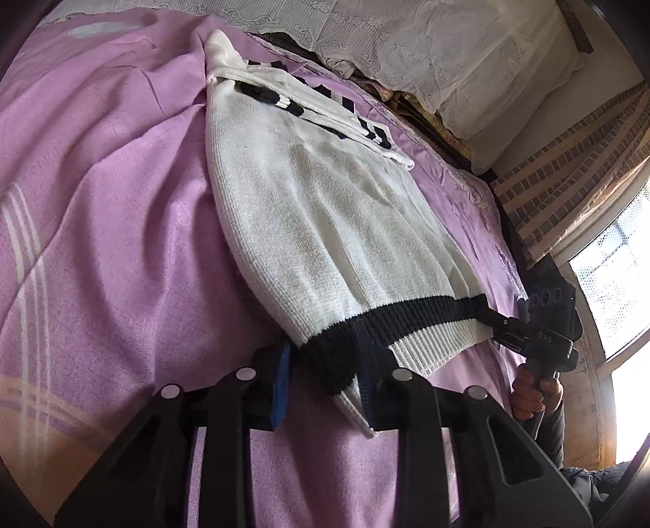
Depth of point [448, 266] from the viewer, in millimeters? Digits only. 258
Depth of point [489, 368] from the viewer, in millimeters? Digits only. 221
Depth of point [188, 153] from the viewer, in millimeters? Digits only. 128
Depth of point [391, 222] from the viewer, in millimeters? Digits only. 217
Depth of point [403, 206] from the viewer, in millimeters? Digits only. 267
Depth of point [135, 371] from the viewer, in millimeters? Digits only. 63
